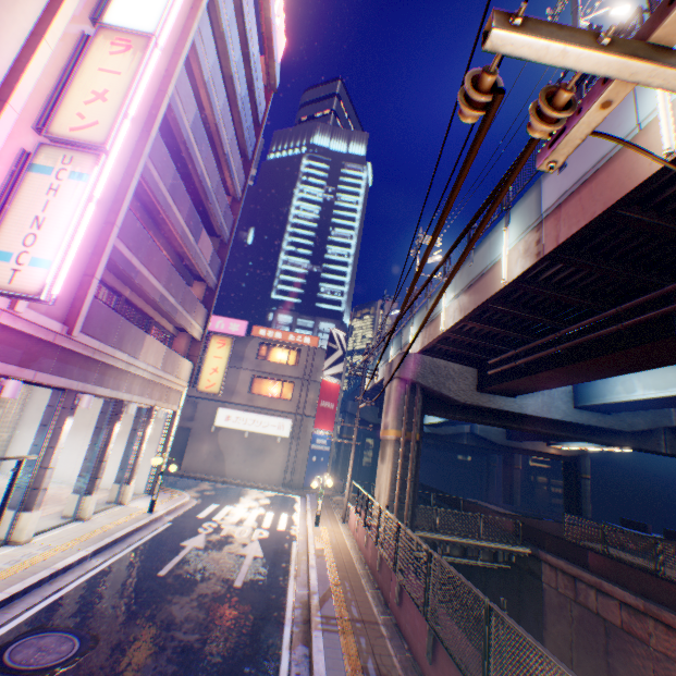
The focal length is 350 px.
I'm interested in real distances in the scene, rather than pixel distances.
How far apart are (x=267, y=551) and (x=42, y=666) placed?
7.87m

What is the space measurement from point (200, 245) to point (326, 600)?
15693 millimetres

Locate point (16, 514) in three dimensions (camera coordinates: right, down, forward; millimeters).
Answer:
(-8843, 4861, 9571)

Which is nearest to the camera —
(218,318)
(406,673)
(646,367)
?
(406,673)

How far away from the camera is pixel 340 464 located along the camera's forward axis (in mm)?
42407

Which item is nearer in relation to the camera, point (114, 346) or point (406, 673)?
point (406, 673)

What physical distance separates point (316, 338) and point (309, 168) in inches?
2030

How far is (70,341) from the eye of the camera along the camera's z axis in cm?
970

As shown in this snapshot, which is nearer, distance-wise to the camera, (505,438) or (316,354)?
(316,354)

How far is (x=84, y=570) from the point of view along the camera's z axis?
8.99 metres

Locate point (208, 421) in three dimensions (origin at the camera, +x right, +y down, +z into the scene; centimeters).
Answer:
(-1061, 688, 2850)

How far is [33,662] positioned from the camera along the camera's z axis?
5.67 metres

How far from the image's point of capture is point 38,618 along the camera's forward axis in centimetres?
679

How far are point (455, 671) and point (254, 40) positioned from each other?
2739 centimetres

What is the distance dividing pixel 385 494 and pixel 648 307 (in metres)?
13.4

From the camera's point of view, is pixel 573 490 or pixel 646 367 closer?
pixel 646 367

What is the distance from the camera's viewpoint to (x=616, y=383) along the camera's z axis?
54.1 feet

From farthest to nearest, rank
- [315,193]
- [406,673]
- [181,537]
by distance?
[315,193]
[181,537]
[406,673]

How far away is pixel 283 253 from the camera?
2525 inches

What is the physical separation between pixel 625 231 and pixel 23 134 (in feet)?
44.2

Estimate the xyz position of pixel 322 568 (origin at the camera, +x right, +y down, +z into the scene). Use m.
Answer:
(-0.50, 7.52, 11.33)

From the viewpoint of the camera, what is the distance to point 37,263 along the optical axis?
21.9 feet

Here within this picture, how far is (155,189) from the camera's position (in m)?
12.5
